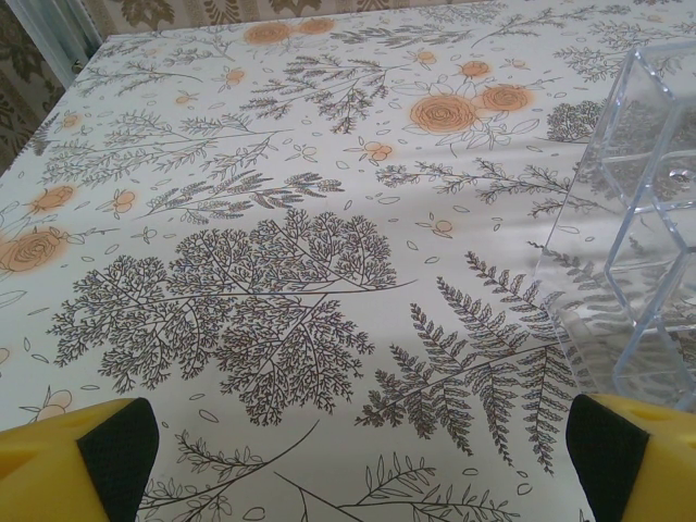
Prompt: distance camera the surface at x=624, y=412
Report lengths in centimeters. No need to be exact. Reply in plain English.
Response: The estimated depth of the surface at x=624, y=412 from the camera is 8 cm.

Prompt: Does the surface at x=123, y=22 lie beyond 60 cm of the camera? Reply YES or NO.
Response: NO

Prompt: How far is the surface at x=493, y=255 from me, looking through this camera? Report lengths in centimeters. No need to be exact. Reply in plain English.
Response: The range from the camera to the surface at x=493, y=255 is 19 cm.

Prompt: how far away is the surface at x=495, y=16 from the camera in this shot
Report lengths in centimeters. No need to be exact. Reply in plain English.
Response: Along the camera's viewing axis, the surface at x=495, y=16 is 33 cm out.

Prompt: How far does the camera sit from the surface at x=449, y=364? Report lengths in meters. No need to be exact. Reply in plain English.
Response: The depth of the surface at x=449, y=364 is 0.16 m.

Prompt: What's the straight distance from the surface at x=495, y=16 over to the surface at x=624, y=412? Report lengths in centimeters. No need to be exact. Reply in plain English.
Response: The vector from the surface at x=495, y=16 to the surface at x=624, y=412 has a length of 34 cm.

